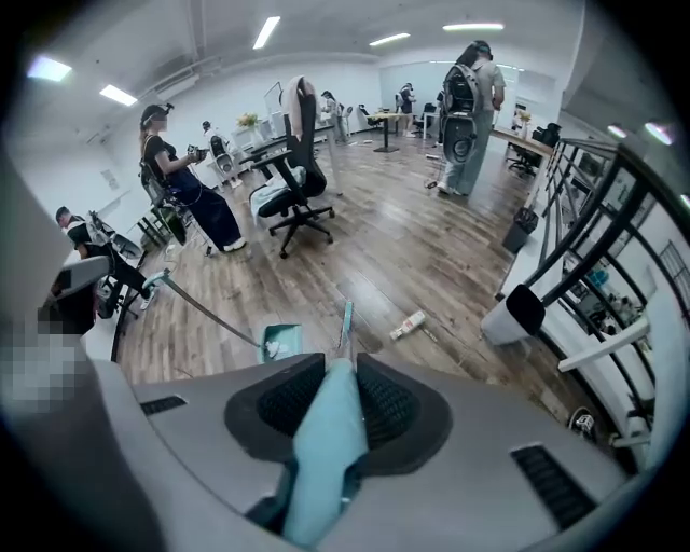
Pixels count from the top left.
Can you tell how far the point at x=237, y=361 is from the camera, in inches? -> Close to 32.6 inches.
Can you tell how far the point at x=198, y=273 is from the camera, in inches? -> Close to 56.2 inches.
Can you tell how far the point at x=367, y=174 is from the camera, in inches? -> Close to 83.5 inches.
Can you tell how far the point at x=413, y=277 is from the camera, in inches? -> Close to 39.1 inches.
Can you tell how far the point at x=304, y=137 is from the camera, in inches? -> Close to 34.4 inches.
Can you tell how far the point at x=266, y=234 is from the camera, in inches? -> Close to 61.7 inches.
